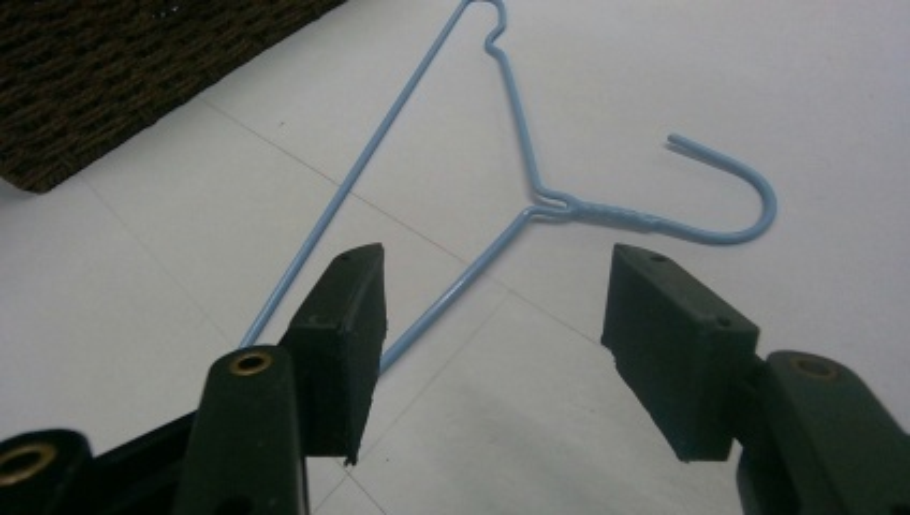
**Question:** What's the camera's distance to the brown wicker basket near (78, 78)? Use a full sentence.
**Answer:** Measured from the camera, the brown wicker basket near (78, 78) is 282 millimeters away.

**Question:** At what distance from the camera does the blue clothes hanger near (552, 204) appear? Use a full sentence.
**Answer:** Along the camera's viewing axis, the blue clothes hanger near (552, 204) is 218 millimeters out.

